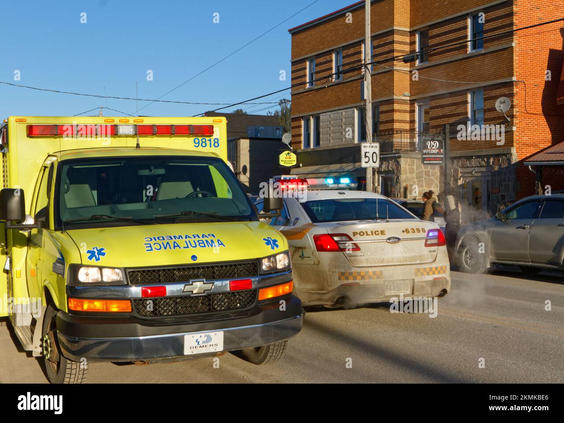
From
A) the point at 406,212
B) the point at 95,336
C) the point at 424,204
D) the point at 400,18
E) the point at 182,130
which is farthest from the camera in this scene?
the point at 400,18

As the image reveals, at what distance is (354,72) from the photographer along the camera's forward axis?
106 feet

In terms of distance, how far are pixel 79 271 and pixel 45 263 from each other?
0.92 meters

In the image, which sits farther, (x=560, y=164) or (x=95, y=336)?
(x=560, y=164)

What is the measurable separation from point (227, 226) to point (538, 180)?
65.8ft

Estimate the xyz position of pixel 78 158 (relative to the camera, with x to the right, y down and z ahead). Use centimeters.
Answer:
(-199, -51, 638)

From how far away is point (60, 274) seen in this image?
210 inches

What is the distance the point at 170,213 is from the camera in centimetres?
615

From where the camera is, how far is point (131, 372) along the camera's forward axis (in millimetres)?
6530

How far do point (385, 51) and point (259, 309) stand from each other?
2667cm

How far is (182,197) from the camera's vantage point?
663cm

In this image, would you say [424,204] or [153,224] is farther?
[424,204]

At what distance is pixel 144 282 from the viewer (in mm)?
5178

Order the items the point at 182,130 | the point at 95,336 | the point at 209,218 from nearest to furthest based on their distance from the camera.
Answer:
the point at 95,336 → the point at 209,218 → the point at 182,130

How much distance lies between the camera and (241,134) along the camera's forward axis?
59.9 metres

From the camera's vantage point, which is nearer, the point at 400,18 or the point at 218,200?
the point at 218,200

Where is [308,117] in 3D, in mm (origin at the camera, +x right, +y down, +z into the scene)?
(1454, -5214, 36466)

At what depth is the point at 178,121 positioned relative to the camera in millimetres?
7631

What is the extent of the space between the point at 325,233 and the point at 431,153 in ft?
51.2

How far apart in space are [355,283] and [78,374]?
11.4ft

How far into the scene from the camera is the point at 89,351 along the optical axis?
5085 mm

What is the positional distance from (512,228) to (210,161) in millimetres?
8505

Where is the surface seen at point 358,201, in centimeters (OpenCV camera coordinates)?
(108, -13, 926)
